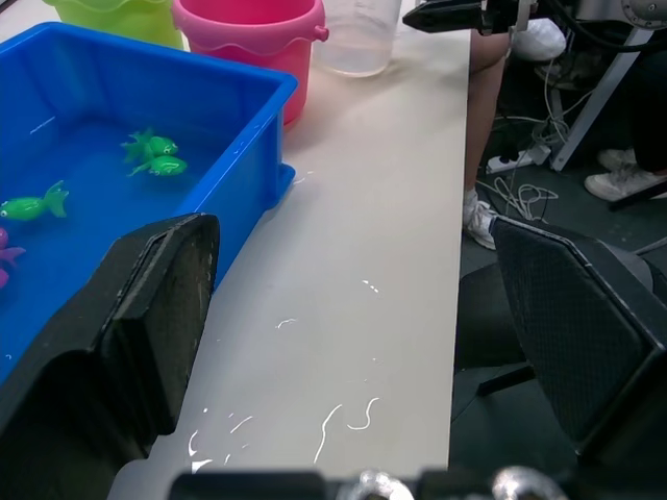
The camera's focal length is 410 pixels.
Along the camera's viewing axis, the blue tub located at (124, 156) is 29 cm out.
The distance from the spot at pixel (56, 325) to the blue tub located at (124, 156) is 27 cm.
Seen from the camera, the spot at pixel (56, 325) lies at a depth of 6 cm.
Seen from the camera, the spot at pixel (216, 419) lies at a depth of 20 cm.
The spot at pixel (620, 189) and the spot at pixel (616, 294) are 138 cm apart.
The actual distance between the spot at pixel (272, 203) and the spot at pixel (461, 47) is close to 34 cm.
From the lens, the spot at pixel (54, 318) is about 6 cm away.
